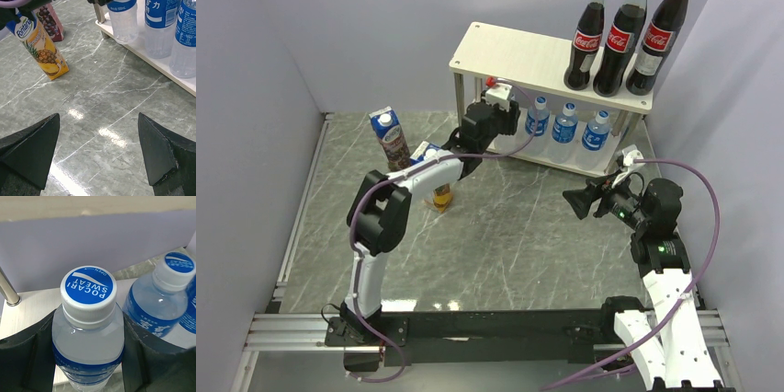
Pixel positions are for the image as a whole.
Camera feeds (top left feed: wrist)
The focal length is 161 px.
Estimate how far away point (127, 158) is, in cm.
36.6
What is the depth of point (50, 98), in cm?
50.1
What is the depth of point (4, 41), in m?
0.716
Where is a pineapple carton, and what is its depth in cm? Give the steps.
Location: (43, 49)
Edges: (28, 51), (48, 34)
Size in pixels = √((48 − 28)² + (51 − 34)²) = 26 px
Actual size ≈ 7.0 cm
Distance = focal length × actual size ÷ size in pixels = 161 × 7.0 ÷ 26 = 43.3 cm
